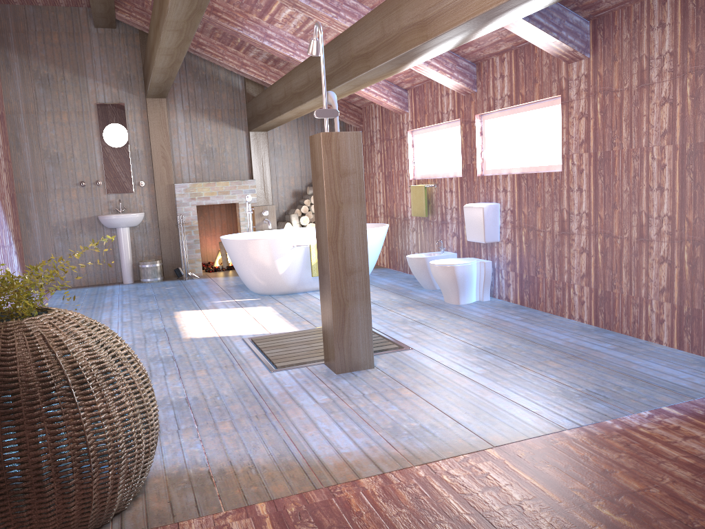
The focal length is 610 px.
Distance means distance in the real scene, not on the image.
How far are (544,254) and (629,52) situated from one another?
5.57 ft

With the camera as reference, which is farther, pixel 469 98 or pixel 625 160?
pixel 469 98

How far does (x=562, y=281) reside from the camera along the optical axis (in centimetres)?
488

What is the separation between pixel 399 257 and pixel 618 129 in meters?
4.01

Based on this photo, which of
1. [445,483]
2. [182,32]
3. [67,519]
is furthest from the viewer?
[182,32]

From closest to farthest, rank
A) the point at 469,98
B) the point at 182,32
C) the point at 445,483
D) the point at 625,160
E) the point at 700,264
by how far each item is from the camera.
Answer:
the point at 445,483 < the point at 700,264 < the point at 625,160 < the point at 182,32 < the point at 469,98

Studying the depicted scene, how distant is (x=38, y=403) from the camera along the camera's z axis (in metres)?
1.99

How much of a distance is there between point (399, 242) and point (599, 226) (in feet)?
11.9

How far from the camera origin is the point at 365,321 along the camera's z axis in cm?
382

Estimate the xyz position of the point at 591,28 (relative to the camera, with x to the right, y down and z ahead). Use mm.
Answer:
(1688, -1669, 4321)

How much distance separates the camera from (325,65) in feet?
17.7

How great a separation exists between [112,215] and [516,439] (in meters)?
6.59

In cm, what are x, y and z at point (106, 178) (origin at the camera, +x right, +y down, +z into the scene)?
(-331, -115, 821)

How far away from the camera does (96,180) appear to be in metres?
8.20

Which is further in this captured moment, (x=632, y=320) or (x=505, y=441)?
(x=632, y=320)

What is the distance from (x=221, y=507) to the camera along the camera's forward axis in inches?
89.9

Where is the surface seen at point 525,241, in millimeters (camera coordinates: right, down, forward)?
(1503, -200, 5299)

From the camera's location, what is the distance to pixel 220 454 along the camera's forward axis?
2.75 metres

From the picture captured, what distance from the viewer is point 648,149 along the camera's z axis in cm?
395

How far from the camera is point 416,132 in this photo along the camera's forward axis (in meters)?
7.24

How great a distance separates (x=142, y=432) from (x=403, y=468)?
3.42 ft

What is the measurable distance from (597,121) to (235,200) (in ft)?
18.1

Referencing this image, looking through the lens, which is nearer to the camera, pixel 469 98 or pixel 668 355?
pixel 668 355
